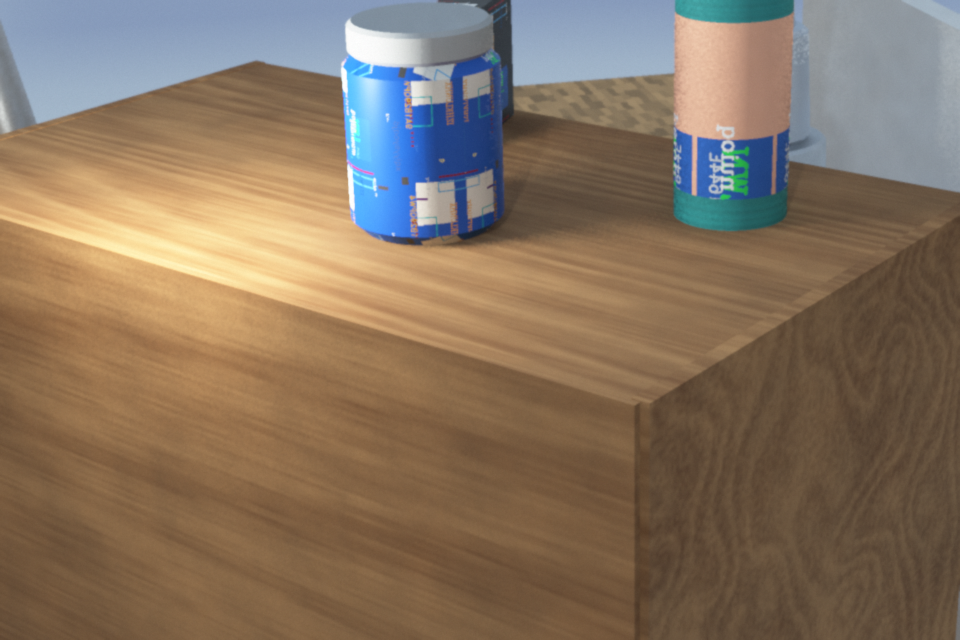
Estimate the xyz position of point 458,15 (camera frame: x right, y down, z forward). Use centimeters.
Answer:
(-1.0, -13.6, 81.0)

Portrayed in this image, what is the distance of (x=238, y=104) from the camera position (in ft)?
3.456

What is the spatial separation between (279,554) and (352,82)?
0.702 ft

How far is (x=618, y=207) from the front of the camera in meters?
0.859

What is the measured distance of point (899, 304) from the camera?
0.802 m

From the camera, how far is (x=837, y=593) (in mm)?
817

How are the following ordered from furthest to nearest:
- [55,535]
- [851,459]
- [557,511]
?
[55,535], [851,459], [557,511]

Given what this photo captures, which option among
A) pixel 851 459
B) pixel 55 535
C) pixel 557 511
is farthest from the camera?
pixel 55 535

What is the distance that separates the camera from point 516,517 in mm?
710

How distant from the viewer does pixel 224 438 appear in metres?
0.815

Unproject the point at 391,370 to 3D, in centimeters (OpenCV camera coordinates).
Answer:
(-3.6, 2.0, 73.0)

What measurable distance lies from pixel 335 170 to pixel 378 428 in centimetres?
22.1

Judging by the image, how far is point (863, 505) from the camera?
81.8 centimetres

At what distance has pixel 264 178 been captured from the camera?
36.19 inches

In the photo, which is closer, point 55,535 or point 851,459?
point 851,459

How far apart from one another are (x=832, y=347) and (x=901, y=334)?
0.216 ft

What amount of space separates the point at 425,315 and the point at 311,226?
0.129m

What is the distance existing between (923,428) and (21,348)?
0.440 m

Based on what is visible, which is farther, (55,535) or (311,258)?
(55,535)

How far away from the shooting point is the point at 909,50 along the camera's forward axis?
1289 millimetres

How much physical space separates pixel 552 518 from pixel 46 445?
32.6 cm

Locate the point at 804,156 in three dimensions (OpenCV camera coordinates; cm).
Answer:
(20.2, -10.2, 112.9)
